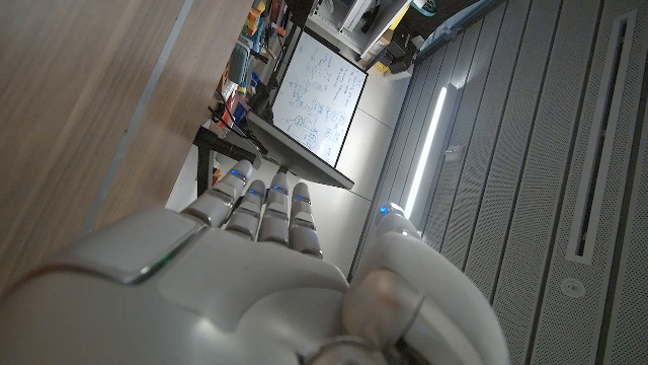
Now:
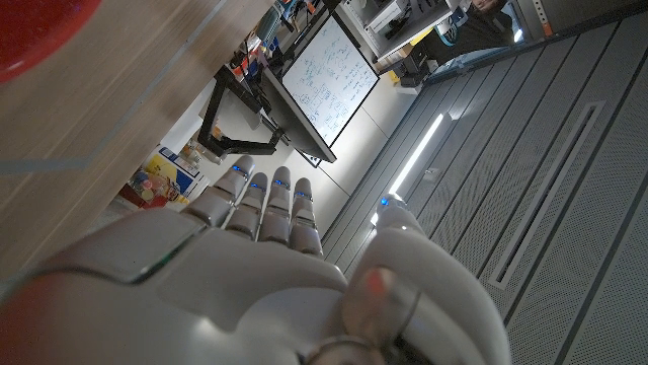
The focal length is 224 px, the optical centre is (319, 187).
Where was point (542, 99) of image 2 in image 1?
[555, 33]
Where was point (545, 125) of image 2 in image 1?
[570, 59]
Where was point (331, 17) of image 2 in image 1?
[303, 32]
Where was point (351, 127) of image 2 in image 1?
[353, 131]
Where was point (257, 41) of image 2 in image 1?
[233, 86]
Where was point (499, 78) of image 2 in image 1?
[495, 29]
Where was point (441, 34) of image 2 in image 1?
[420, 8]
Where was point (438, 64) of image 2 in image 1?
[424, 38]
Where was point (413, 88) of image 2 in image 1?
[405, 71]
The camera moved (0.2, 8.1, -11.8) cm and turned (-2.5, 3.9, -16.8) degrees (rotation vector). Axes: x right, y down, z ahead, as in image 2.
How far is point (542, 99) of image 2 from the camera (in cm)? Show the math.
Same point in image 1: (555, 33)
Lens distortion: small, but non-square pixels can throw off triangulation
Estimated depth ≈ 164.7 cm
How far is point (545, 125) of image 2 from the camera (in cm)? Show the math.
Same point in image 1: (570, 59)
Lens distortion: small, but non-square pixels can throw off triangulation
Estimated depth ≈ 152.0 cm
